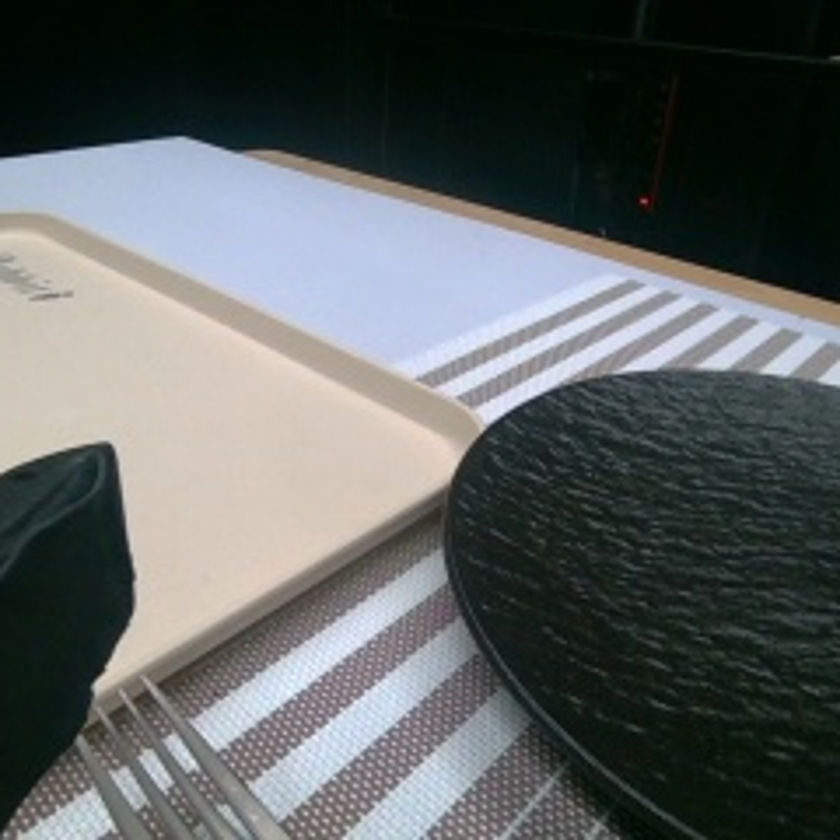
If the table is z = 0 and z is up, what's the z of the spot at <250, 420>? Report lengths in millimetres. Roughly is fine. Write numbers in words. Zero millimetres
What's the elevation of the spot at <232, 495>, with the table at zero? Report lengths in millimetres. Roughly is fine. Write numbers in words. Zero millimetres
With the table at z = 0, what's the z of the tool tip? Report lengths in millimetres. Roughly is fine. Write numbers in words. Eighty-two millimetres
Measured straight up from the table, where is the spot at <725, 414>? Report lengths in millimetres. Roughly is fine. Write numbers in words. Seventeen millimetres
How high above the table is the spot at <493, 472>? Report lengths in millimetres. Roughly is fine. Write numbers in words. Nineteen millimetres
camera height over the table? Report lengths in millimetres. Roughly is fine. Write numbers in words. One hundred forty-two millimetres
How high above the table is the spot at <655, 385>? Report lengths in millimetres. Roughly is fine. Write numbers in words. Twenty-one millimetres
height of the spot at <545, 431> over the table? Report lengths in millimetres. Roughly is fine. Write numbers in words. Eighteen millimetres
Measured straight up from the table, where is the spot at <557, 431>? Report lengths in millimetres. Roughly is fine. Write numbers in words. Eighteen millimetres
